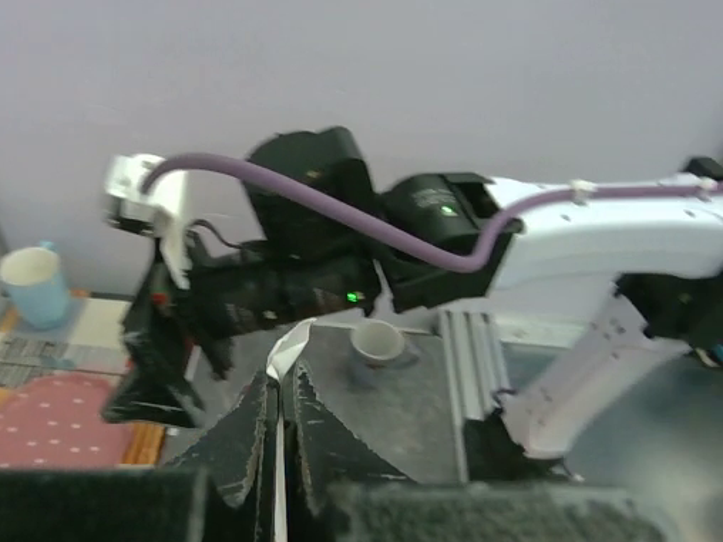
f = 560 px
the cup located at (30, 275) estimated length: 0.128 metres
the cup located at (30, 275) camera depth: 0.840 metres
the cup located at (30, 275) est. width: 0.078 metres
